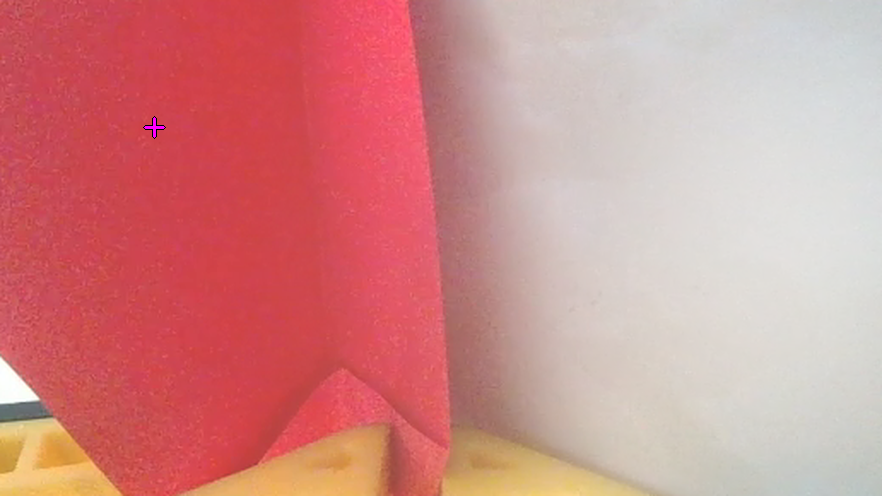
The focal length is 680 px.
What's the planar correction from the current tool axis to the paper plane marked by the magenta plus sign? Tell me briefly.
The offset is 3.4 centimeters left and 4.3 centimeters up.
